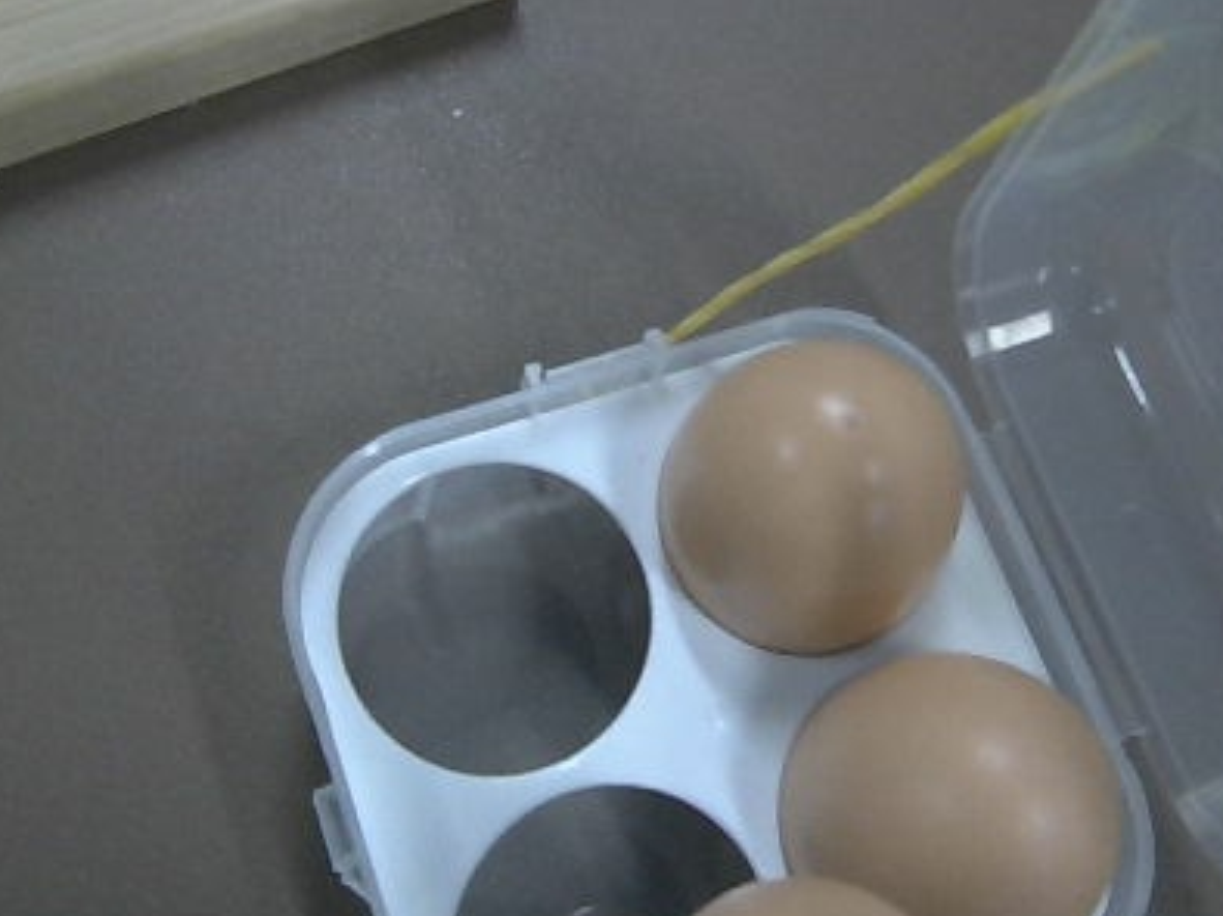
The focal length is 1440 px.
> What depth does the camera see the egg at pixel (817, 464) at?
0.186 m
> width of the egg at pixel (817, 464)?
0.039 m
